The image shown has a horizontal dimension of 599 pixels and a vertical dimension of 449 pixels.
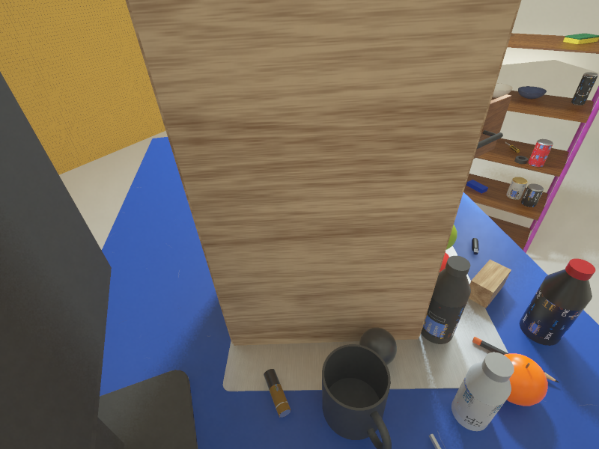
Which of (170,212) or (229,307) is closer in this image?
(229,307)

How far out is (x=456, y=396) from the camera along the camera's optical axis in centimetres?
45.2

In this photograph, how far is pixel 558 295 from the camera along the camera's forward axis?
0.479m

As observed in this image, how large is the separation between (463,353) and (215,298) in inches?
17.33

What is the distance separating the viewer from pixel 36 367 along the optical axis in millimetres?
288

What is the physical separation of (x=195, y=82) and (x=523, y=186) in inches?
79.24

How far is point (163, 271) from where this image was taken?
70.8cm

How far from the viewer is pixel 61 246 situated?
397 millimetres

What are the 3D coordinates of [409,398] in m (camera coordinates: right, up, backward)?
(0.159, -0.251, -0.481)

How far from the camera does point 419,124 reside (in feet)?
1.066

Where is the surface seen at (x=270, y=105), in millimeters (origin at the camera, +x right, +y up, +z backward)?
(-27, 111, -312)

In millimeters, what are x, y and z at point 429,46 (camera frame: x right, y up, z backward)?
(110, 151, -282)

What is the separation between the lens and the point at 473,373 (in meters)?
0.407

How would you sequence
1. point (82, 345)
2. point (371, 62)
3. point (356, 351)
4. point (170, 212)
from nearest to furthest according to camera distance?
point (371, 62) → point (82, 345) → point (356, 351) → point (170, 212)

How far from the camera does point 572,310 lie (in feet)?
1.573

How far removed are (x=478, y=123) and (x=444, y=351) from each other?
37.1cm

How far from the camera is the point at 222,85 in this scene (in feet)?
0.987

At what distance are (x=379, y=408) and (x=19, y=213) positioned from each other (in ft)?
1.461

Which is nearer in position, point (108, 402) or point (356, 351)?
point (356, 351)

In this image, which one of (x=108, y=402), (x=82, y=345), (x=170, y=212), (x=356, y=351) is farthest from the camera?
(x=170, y=212)

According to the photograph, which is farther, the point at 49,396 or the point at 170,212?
the point at 170,212

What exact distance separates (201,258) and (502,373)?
0.576m

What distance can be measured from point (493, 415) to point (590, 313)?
64.99 inches
